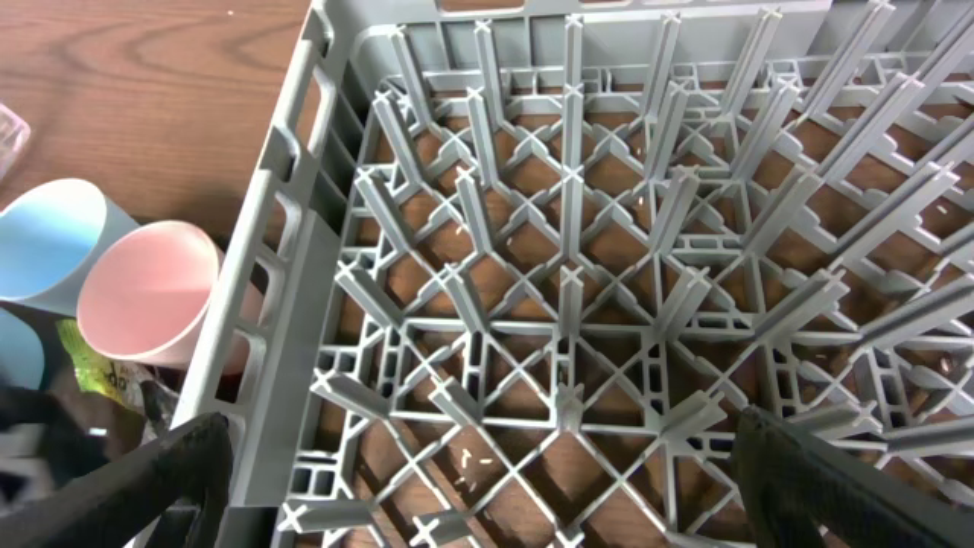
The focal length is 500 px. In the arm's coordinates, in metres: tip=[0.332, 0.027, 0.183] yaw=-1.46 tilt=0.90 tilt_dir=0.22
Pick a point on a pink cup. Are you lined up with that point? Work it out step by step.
Pink cup: pixel (149, 282)
Where the gripper would land if lowered vertically: (531, 494)
Gap right in the image ≈ -0.190 m
Gap up in the image ≈ 0.097 m
Image right, in the arm's axes = (cos(yaw), sin(yaw)) = (cos(-1.46), sin(-1.46)) = (0.111, -0.994)
Image up, in the arm's axes = (-sin(yaw), cos(yaw)) = (0.994, 0.111)
Move = gap right * image right + gap up * image up = -0.190 * (0.111, -0.994) + 0.097 * (0.994, 0.111) = (0.075, 0.200) m
Target = tip + move = (0.332, 0.027) + (0.075, 0.200) = (0.407, 0.227) m
Length of the move = sqrt(0.075^2 + 0.200^2) = 0.214 m
Lined up (within 0.02 m)? 0.214 >= 0.02, so no
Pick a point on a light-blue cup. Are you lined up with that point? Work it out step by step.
Light-blue cup: pixel (63, 223)
Where the gripper would land if lowered vertically: (531, 494)
Gap right in the image ≈ -0.278 m
Gap up in the image ≈ 0.149 m
Image right, in the arm's axes = (cos(yaw), sin(yaw)) = (cos(-1.46), sin(-1.46)) = (0.111, -0.994)
Image up, in the arm's axes = (-sin(yaw), cos(yaw)) = (0.994, 0.111)
Move = gap right * image right + gap up * image up = -0.278 * (0.111, -0.994) + 0.149 * (0.994, 0.111) = (0.117, 0.293) m
Target = tip + move = (0.332, 0.027) + (0.117, 0.293) = (0.449, 0.320) m
Length of the move = sqrt(0.117^2 + 0.293^2) = 0.315 m
Lined up (within 0.02 m)? 0.315 >= 0.02, so no
